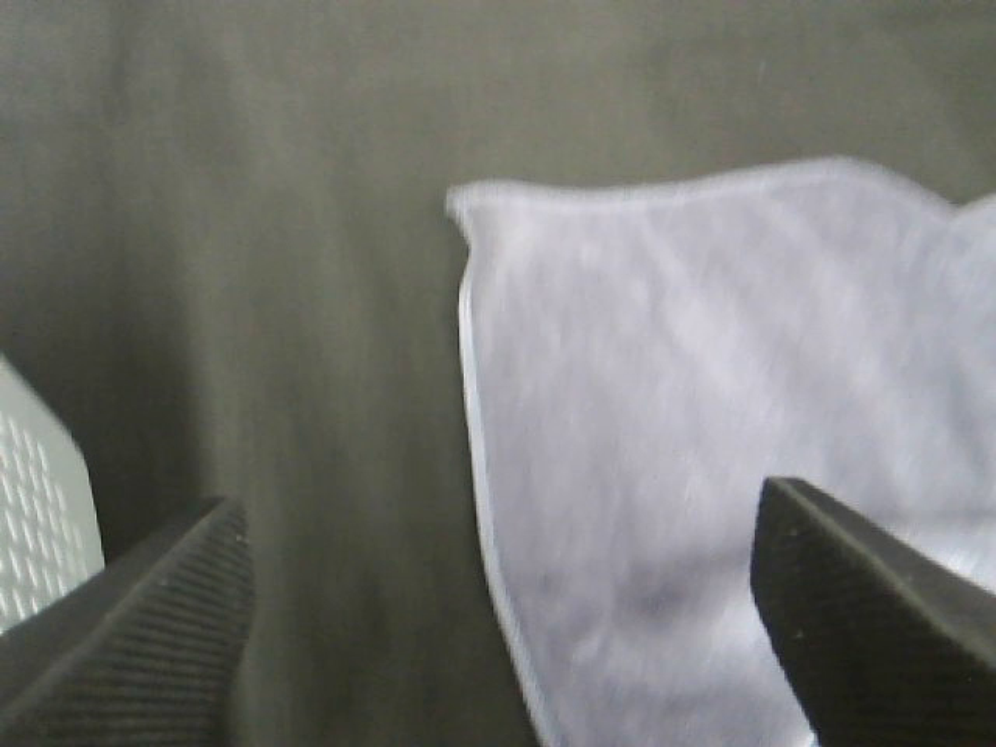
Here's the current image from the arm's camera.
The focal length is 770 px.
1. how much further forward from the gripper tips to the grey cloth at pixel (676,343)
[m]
0.215 metres
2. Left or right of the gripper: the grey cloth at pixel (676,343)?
Right
